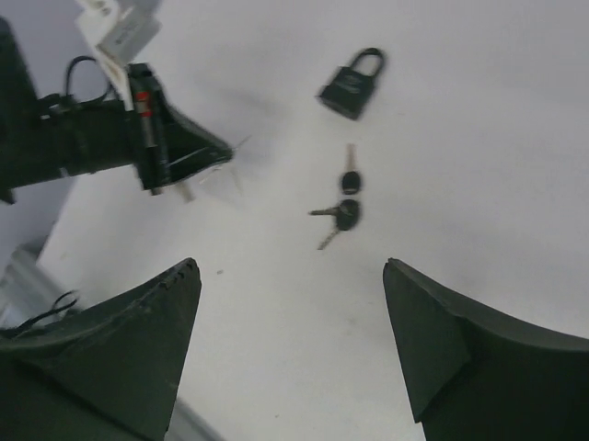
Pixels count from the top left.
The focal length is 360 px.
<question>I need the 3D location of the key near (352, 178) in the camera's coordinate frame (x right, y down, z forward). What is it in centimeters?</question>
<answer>[6.7, -5.2, 42.1]</answer>
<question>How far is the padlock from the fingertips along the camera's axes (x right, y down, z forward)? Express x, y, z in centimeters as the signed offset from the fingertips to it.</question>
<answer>[6.1, -16.9, 27.5]</answer>
